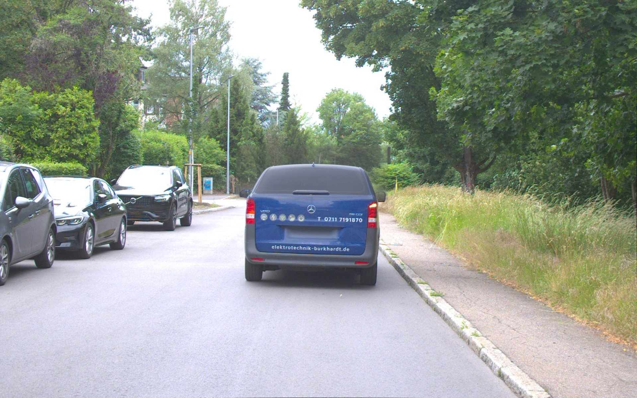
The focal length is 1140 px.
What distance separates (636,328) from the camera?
10498 millimetres

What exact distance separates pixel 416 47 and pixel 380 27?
511 centimetres

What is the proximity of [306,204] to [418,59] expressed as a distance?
38.3 metres

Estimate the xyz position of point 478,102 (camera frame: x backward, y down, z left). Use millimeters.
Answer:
(-18551, -1502, -2640)

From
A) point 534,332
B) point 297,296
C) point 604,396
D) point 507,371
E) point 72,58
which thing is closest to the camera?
point 604,396

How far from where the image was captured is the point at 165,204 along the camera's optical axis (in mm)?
29730

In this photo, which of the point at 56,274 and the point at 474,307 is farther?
the point at 56,274

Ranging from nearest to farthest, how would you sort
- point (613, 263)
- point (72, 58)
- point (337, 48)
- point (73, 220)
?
point (613, 263) → point (73, 220) → point (72, 58) → point (337, 48)

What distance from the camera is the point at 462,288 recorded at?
50.5 ft

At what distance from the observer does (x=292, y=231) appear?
14854mm

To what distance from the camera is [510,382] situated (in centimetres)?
851

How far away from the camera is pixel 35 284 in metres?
15.0

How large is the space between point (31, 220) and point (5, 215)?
1054 millimetres

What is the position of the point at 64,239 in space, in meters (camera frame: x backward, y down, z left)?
(-17.91, 0.70, 3.96)

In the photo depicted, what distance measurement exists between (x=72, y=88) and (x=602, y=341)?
35.4 metres

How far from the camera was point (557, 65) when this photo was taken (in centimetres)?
1433

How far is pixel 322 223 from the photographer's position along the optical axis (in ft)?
48.7

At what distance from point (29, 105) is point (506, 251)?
27.7 metres

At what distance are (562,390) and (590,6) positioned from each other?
7.44m

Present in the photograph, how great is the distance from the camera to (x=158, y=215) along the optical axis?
29810 mm

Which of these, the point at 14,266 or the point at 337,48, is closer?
the point at 14,266

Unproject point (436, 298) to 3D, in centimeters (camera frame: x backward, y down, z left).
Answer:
(-1398, 127, -148)

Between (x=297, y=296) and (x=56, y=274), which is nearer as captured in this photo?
(x=297, y=296)
